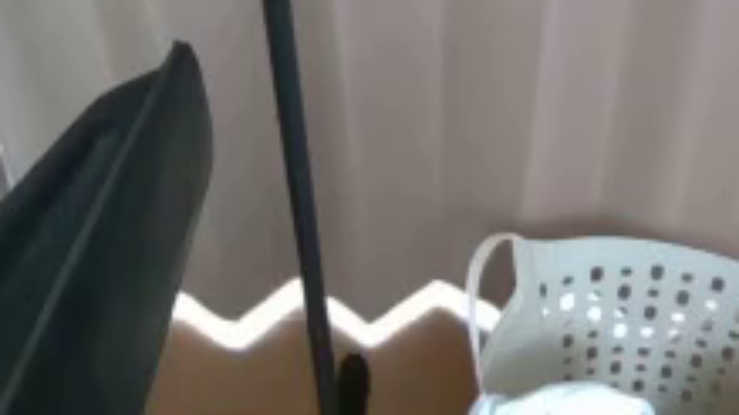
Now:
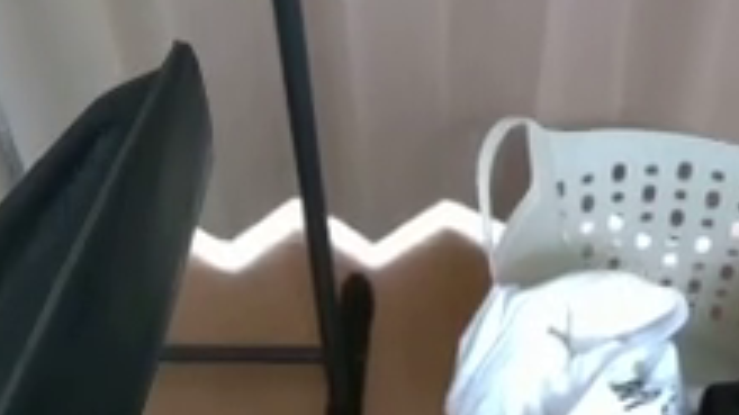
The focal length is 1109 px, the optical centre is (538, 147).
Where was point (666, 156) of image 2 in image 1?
[640, 260]
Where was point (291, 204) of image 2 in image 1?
[292, 283]
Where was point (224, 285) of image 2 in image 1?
[230, 362]
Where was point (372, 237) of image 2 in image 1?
[369, 318]
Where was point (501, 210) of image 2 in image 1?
[489, 292]
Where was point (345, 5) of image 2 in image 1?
[346, 119]
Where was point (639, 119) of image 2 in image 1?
[617, 216]
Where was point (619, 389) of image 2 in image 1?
out of view
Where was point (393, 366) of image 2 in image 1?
out of view
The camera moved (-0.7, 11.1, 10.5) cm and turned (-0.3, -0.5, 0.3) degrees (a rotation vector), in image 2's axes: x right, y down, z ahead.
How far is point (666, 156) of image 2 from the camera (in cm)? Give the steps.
In image 1: (640, 260)
Lens distortion: small
Corrected for the turn = (640, 260) rotated by (0.3, 0.5, -0.3) degrees = (650, 254)
Disparity in y = 254 - 156 = 98 px
Pixels from centre = 254 - 147 = 107 px
Depth = (focal length × move down - pixels from centre × move ahead) / disparity = (1109 × 11.1 - 107 × 10.5) / 98 = (12309.9 - 1123.5) / 98 = 11186.4 / 98 = 114.1 cm
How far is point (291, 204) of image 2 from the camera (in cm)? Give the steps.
In image 1: (292, 283)
Lens distortion: small
Corrected for the turn = (292, 283) rotated by (0.3, 0.5, -0.3) degrees = (303, 278)
Disparity in y = 278 - 204 = 74 px
Pixels from centre = 278 - 147 = 131 px
Depth = (focal length × move down - pixels from centre × move ahead) / disparity = (1109 × 11.1 - 131 × 10.5) / 74 = (12309.9 - 1375.5) / 74 = 10934.4 / 74 = 147.8 cm
